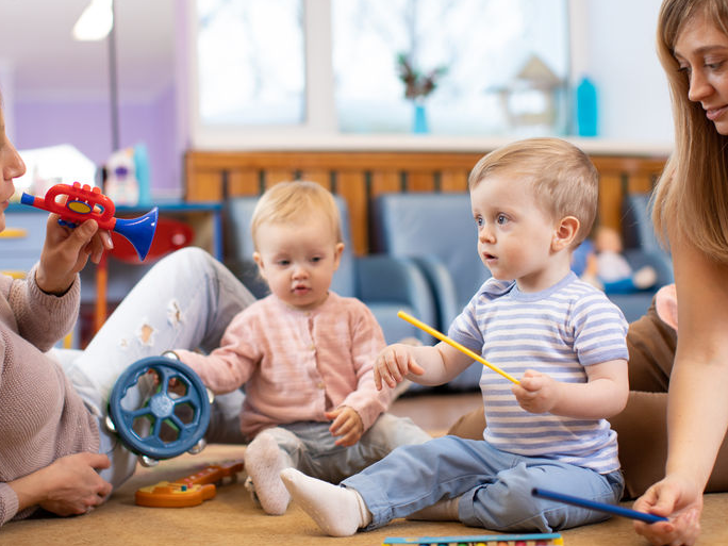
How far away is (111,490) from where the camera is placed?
4.42 feet

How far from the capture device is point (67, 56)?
347cm

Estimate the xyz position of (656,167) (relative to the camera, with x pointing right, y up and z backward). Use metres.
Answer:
(1.20, 0.43, -3.77)

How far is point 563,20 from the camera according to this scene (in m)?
4.16

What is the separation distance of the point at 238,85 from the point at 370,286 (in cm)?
117

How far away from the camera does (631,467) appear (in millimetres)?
1266

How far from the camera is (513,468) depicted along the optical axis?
3.67 feet

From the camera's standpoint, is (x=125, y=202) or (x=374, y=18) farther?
(x=374, y=18)

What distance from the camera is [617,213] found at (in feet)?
12.4

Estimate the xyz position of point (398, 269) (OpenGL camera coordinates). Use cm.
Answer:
(11, 1, -290)

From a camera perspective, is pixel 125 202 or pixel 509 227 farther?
pixel 125 202

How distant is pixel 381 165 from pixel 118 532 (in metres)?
2.49

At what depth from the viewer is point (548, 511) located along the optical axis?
107cm

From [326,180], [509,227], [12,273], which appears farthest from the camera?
[326,180]

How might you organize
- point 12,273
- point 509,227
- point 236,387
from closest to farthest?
1. point 509,227
2. point 236,387
3. point 12,273

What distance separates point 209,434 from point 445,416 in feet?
2.93

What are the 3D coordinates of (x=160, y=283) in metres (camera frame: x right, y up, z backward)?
(-0.34, -0.02, -1.52)

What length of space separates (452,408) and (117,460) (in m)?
1.28

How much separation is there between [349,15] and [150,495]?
9.30 feet

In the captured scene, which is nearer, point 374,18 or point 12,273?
point 12,273

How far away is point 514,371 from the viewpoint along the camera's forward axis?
1.15 m

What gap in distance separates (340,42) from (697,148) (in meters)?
2.75

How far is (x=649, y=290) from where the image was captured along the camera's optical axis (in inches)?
121
